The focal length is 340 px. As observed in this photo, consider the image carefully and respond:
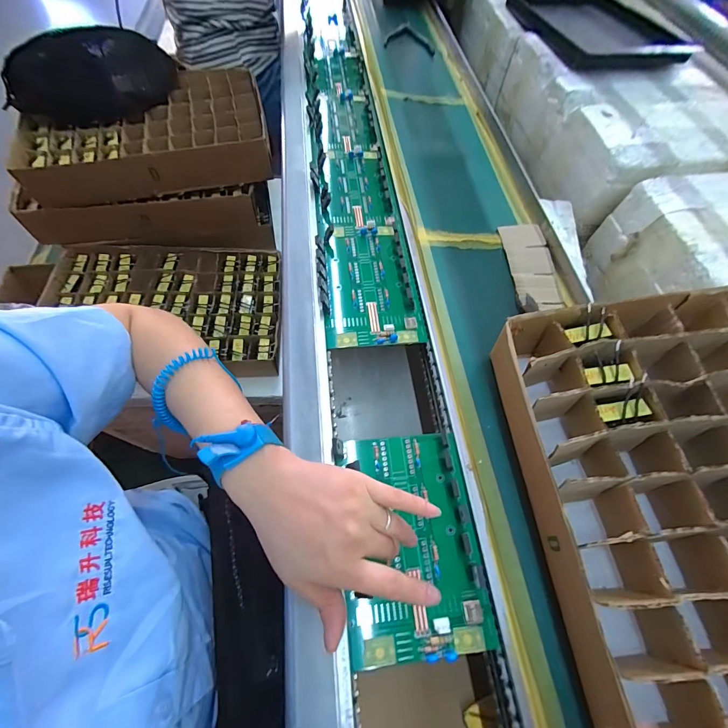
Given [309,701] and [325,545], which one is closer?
[325,545]

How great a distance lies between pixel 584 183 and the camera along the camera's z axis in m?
0.55

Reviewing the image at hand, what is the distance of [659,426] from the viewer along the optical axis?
268 mm

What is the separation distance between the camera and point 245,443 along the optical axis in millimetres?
238

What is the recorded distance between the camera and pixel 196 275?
2.076ft

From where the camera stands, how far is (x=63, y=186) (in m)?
0.55

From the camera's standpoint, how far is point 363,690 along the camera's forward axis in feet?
1.20

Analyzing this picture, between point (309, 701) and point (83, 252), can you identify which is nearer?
point (309, 701)

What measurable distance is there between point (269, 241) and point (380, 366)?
0.41m

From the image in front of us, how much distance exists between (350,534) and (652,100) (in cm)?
83.3

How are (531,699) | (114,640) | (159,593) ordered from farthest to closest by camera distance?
(531,699), (159,593), (114,640)

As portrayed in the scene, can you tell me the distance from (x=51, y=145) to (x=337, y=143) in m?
0.48

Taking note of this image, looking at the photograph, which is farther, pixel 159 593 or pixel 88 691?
pixel 159 593

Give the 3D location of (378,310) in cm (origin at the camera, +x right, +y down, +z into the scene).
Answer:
(1.9, -6.7, 42.0)

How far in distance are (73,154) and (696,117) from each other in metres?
1.03

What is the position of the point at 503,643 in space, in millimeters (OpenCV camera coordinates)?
(115, 231, 277)

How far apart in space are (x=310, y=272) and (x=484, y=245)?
250mm

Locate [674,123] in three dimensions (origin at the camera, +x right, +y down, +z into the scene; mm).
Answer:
(502, -390, 542)

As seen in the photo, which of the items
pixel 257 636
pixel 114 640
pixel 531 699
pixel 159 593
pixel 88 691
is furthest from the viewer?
pixel 257 636

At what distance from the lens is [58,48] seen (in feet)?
1.87

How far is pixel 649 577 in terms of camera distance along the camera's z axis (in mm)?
239

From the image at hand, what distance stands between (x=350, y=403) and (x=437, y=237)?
0.26m

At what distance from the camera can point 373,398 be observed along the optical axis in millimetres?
474
